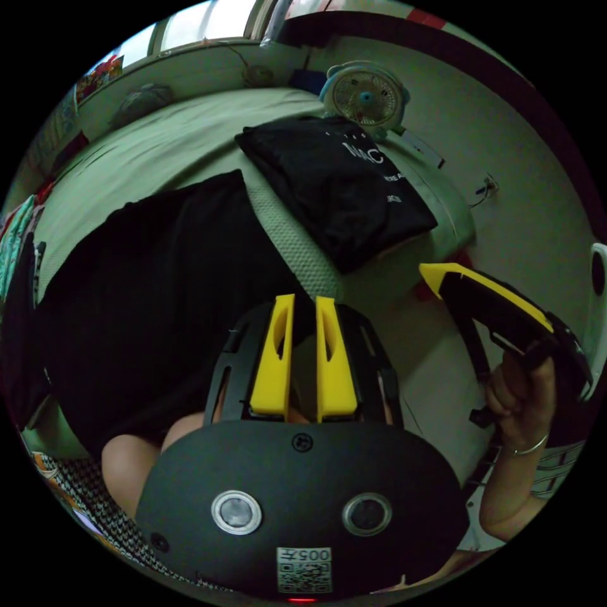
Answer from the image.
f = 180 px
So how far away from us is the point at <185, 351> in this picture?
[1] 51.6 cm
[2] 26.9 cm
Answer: 2
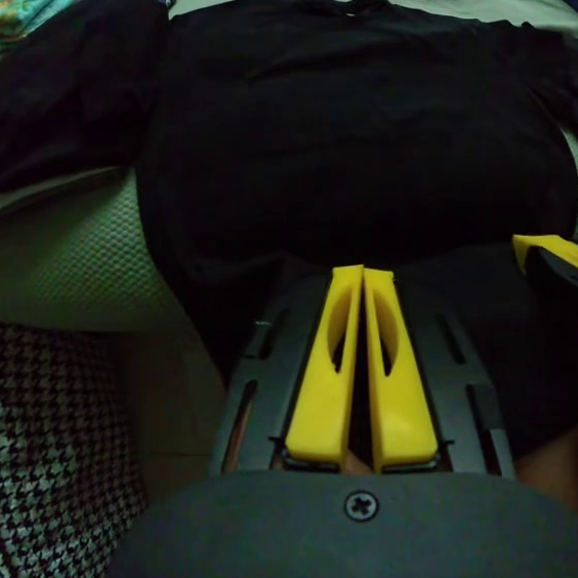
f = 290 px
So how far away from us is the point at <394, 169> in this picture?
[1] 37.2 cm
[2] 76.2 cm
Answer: 1
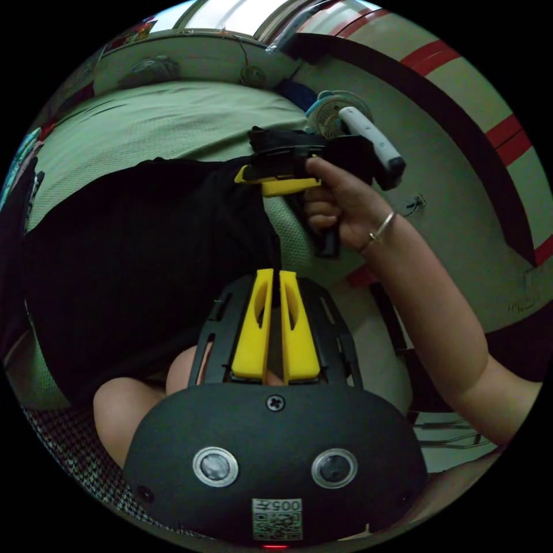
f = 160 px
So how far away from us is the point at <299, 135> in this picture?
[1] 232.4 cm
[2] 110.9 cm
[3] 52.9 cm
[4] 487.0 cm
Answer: 3
